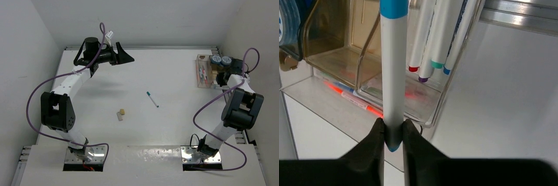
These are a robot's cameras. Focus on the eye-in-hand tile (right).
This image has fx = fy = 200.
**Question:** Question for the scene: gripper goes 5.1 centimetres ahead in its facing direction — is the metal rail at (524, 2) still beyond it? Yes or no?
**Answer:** yes

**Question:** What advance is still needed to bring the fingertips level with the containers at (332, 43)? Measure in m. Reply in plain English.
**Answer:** Moving straight along its axis, the tool tip reaches the level of the containers at (332, 43) after 0.128 metres.

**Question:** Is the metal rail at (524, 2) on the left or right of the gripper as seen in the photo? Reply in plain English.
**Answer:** The metal rail at (524, 2) lies to the gripper's right.

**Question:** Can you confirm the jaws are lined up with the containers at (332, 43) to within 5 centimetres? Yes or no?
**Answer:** no

